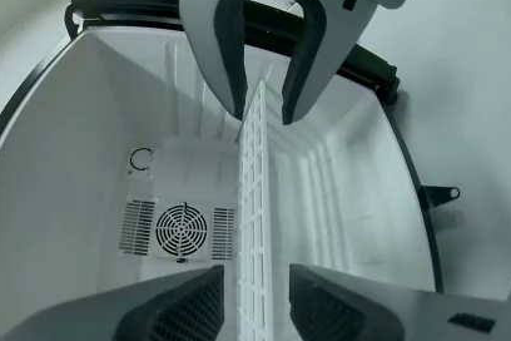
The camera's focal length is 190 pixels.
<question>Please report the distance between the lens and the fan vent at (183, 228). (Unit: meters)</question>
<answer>The camera is 0.307 m from the fan vent at (183, 228).</answer>
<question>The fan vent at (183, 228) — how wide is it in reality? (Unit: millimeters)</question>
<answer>About 90 mm.</answer>
